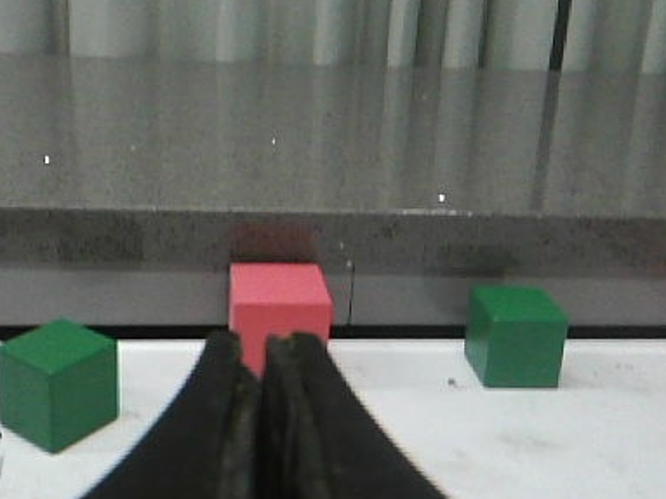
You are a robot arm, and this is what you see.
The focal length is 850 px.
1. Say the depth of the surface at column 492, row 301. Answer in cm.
56.9 centimetres
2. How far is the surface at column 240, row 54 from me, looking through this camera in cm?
116.0 centimetres
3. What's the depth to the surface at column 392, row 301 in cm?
60.8 centimetres
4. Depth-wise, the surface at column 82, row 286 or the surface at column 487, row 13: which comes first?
the surface at column 82, row 286
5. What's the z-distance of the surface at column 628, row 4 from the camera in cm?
123.4 centimetres
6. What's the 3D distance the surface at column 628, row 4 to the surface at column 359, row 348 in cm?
85.8 centimetres
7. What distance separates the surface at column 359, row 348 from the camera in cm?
60.1 centimetres
